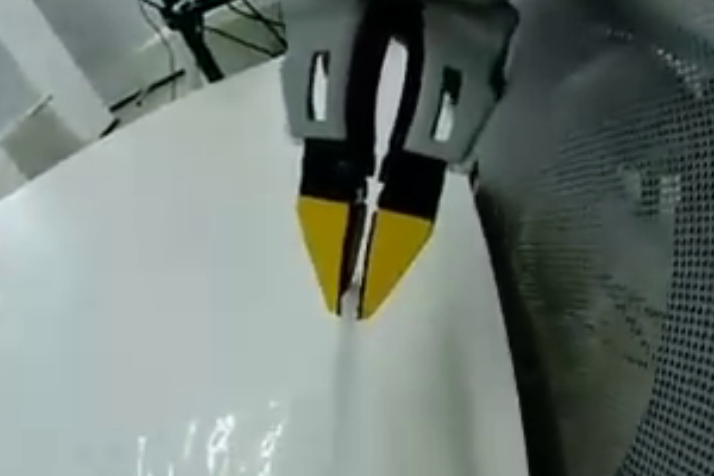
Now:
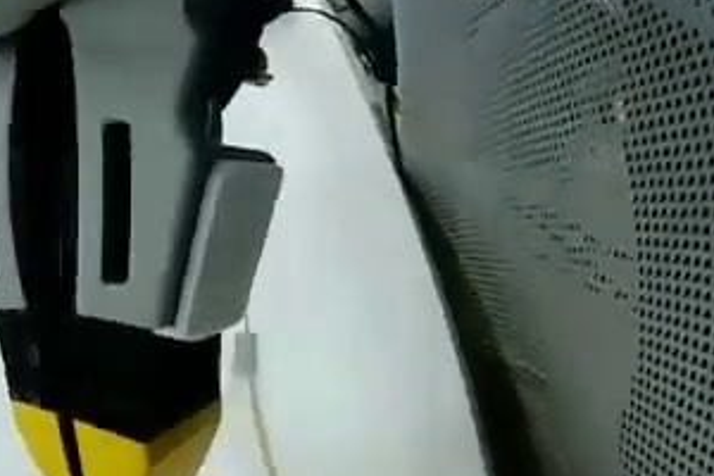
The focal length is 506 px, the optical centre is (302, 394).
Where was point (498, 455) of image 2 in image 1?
[531, 454]
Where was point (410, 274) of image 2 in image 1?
[475, 287]
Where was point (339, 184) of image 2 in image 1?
hidden
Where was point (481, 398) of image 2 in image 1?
[522, 404]
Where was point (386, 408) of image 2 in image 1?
[439, 393]
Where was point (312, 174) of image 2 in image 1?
hidden
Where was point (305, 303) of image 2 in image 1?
hidden
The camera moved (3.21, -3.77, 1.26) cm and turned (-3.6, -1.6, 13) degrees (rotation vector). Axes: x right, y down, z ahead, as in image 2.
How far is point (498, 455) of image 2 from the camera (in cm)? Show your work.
Same point in image 1: (531, 454)
Lens distortion: too large to triangulate
Estimated depth ≈ 20.7 cm
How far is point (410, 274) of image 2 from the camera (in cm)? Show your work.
Same point in image 1: (475, 287)
Lens distortion: too large to triangulate
Estimated depth ≈ 25.1 cm
